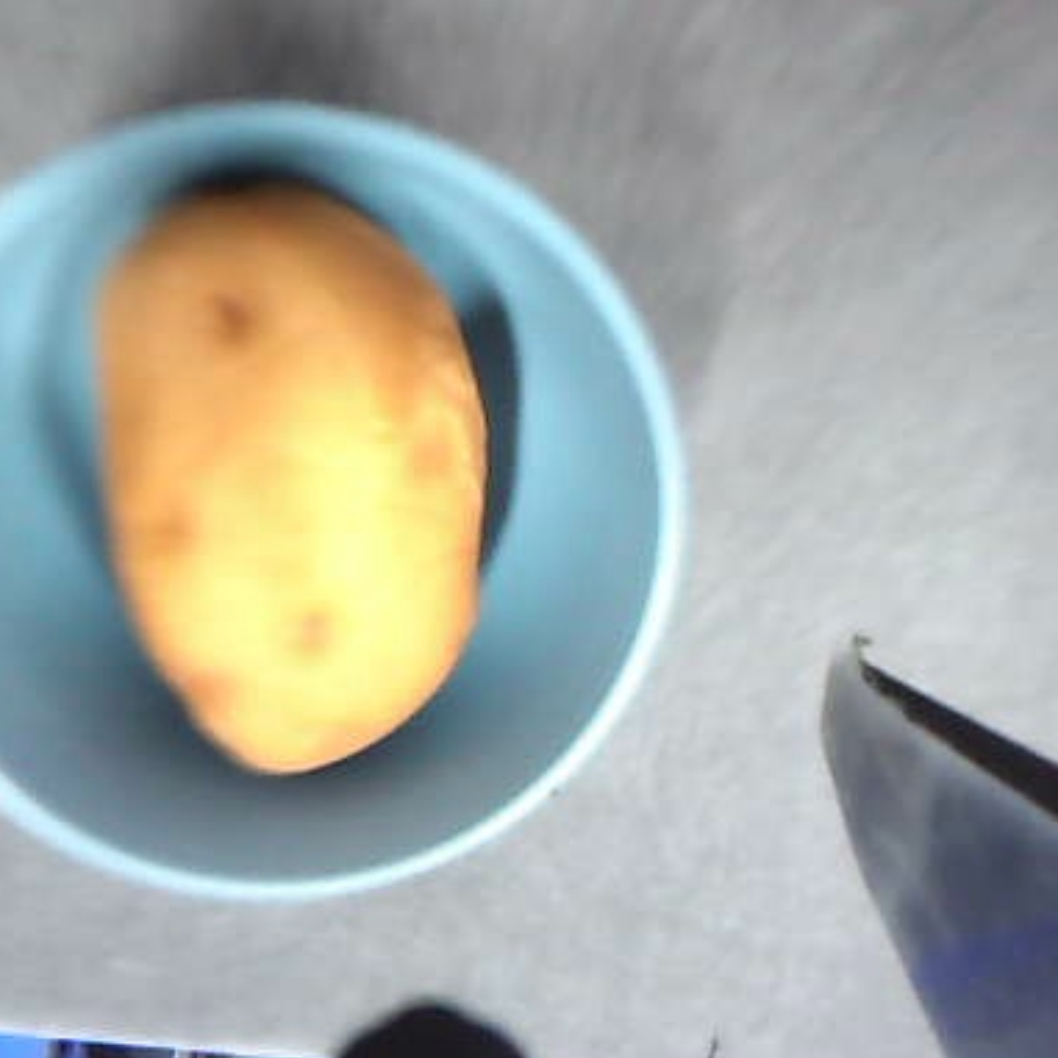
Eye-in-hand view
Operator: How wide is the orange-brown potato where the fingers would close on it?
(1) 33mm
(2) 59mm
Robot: 2
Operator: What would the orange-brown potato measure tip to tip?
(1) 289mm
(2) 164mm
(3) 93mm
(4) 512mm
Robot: 3
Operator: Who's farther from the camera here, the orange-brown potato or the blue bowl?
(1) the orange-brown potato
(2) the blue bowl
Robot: 2
